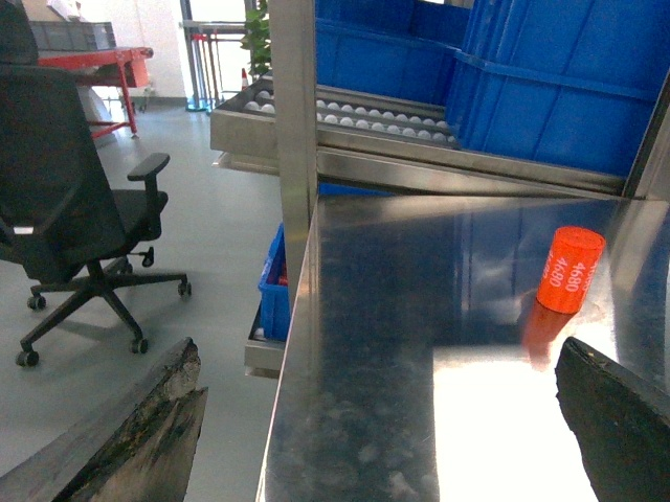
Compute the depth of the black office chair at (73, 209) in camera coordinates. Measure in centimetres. 130.5 cm
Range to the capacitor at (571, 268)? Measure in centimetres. 43.1 cm
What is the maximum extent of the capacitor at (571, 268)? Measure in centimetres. 9.5 cm
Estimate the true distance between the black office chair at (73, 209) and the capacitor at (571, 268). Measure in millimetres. 1393 mm
